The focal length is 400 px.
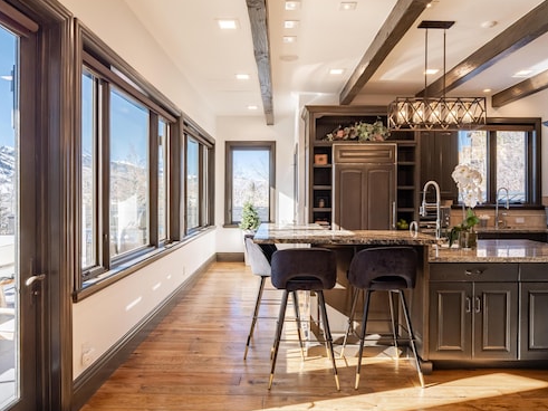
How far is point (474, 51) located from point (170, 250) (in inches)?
158

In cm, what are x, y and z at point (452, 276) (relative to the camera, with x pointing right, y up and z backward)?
(134, -53, -300)

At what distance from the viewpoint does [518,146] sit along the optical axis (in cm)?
600

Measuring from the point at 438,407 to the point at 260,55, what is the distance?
3266mm

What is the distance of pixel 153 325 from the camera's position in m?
3.98

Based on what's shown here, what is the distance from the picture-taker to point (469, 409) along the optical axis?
254cm

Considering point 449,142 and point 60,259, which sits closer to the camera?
point 60,259

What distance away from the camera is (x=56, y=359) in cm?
230

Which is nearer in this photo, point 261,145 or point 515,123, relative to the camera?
point 515,123

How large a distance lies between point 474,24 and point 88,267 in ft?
12.7

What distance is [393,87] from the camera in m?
5.72

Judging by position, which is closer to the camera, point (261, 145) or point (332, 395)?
point (332, 395)

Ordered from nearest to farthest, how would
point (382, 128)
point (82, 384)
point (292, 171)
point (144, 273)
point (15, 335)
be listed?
point (15, 335), point (82, 384), point (144, 273), point (382, 128), point (292, 171)

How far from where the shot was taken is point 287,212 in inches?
313

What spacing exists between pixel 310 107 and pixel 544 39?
283 cm

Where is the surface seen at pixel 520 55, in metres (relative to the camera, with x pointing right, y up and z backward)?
(2.76, 1.68, -4.38)

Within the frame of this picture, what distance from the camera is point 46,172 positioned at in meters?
2.25

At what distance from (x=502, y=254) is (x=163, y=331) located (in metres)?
3.07

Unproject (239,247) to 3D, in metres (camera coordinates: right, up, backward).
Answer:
(-0.69, -0.83, -8.02)

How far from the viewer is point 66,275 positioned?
2316 mm

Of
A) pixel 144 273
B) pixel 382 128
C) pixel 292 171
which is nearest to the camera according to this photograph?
pixel 144 273

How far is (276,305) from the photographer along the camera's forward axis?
4.78 m

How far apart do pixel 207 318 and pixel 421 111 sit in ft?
9.93
